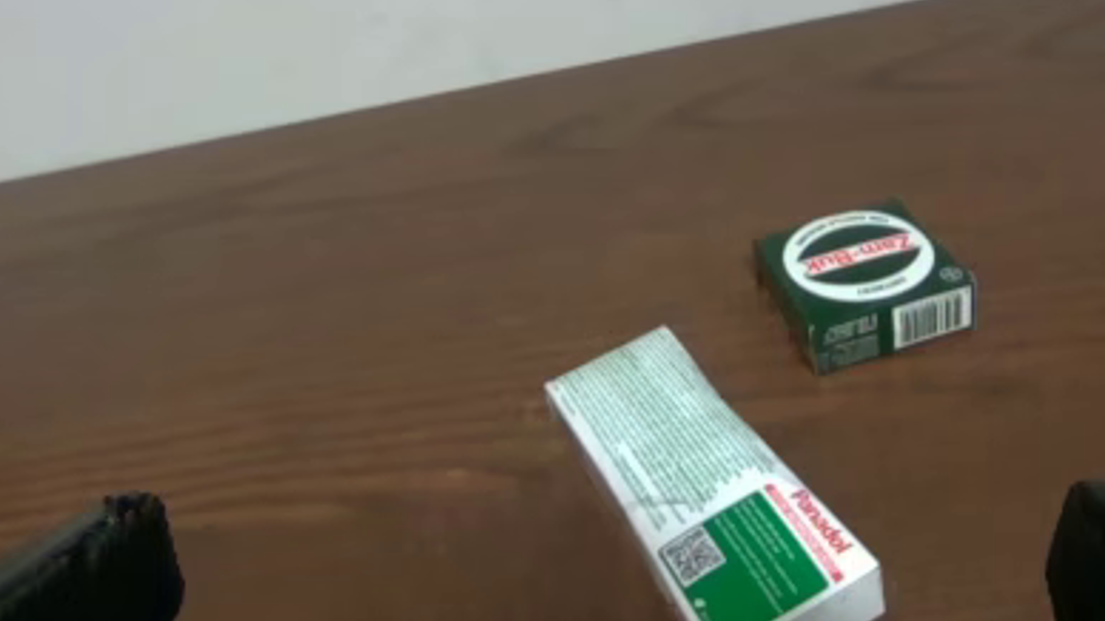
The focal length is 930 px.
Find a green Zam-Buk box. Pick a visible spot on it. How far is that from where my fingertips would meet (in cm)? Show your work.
Where the fingertips would meet: pixel (581, 534), depth ≈ 9.5 cm
Green Zam-Buk box: pixel (872, 289), depth ≈ 33.5 cm
Ahead = object depth − fingertip depth = 33.5 − 9.5 = 24.0 cm
Right of the fingertips ≈ 10.3 cm
Down from the fingertips ≈ -0.4 cm
Distance = √(ahead² + right² + down²) = √(24.0² + 10.3² + (-0.4)²) = 26.1 cm
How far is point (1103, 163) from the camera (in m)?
0.413
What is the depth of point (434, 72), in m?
0.615
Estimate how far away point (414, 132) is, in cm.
58.1
